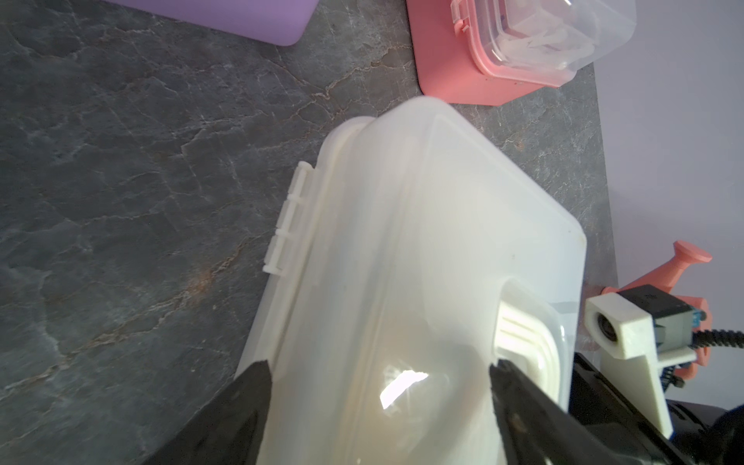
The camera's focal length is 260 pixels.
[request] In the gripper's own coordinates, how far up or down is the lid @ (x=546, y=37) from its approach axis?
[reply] Shift 12.0 centimetres up.
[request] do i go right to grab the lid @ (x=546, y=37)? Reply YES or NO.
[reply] YES.
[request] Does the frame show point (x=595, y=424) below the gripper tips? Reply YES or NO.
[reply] YES.
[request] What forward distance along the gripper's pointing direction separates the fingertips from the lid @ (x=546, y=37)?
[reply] That'd be 17.4 centimetres.
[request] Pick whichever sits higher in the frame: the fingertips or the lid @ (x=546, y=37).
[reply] In the frame, the lid @ (x=546, y=37) appears higher than the fingertips.
